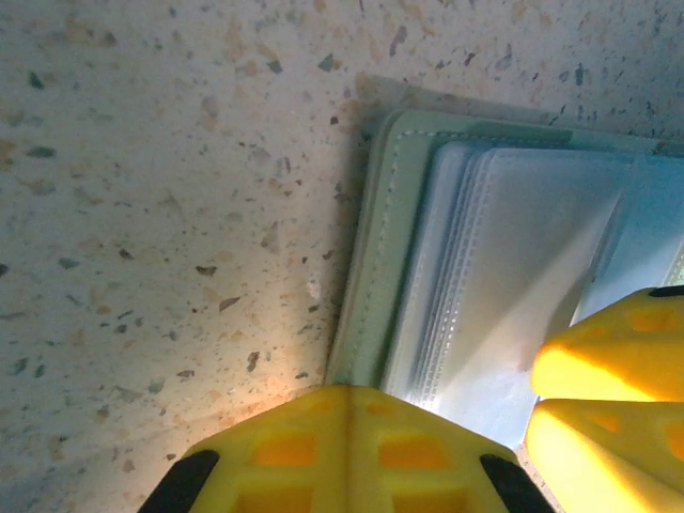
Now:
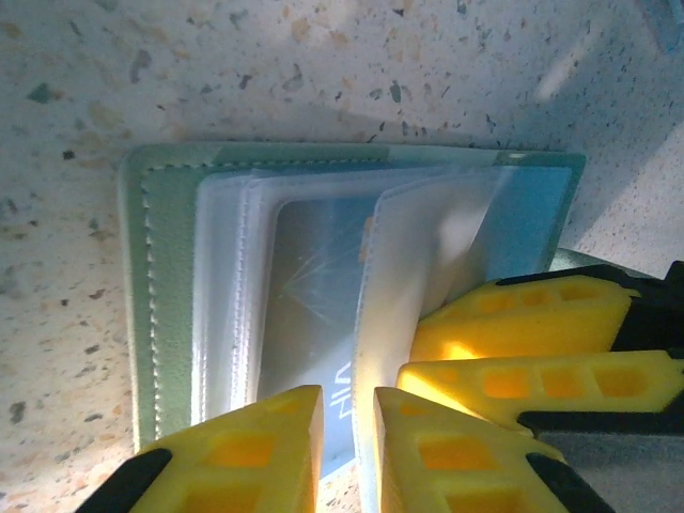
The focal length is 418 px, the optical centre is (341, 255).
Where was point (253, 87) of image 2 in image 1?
[474, 64]
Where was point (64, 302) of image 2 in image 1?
[304, 260]
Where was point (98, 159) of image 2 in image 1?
[353, 126]
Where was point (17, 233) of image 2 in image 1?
[286, 190]
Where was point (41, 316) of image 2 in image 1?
[286, 271]
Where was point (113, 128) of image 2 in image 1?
[369, 97]
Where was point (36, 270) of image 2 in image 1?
[291, 227]
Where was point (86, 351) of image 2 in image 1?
[309, 309]
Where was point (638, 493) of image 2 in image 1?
out of view
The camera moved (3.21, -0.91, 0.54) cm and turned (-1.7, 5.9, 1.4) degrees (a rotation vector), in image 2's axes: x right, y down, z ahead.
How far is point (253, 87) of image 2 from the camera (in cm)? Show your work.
In image 1: (474, 64)
Lens distortion: small
Corrected for the turn = (474, 64) rotated by (1.7, -5.9, -1.4) degrees = (425, 51)
Disparity in x = 425 - 253 = 172 px
Pixels from centre = 425 - 341 = 84 px
Depth = (focal length * move right - pixels from centre * move ahead) / disparity = (418 * 3.21 - 84 * 0.54) / 172 = (1341.78 - 45.36) / 172 = 1296.42 / 172 = 7.5 cm
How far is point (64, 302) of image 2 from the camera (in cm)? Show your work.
In image 1: (304, 260)
Lens distortion: small
Corrected for the turn = (304, 260) rotated by (1.7, -5.9, -1.4) degrees = (260, 249)
Disparity in x = 260 - 64 = 196 px
Pixels from centre = 260 - 341 = -81 px
Depth = (focal length * move right - pixels from centre * move ahead) / disparity = (418 * 3.21 - (-81) * 0.54) / 196 = (1341.78 - (-43.74)) / 196 = 1385.52 / 196 = 7.1 cm
